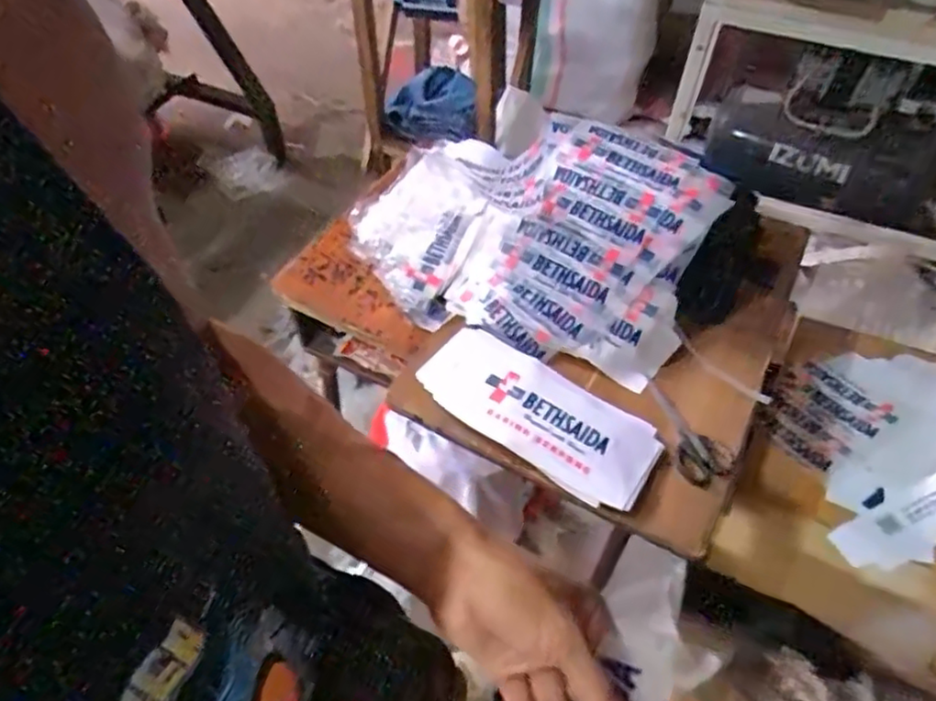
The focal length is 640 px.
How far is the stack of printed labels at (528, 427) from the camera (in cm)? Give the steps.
Opposite edges: (430, 358), (646, 480)
Actual size ≈ 29.5 cm
Apparent size = sqrt((646 - 430)^2 + (480 - 358)^2) = 248 px
Depth = focal length * actual size / apparent size = 640 * 29.5 / 248 = 76.1 cm
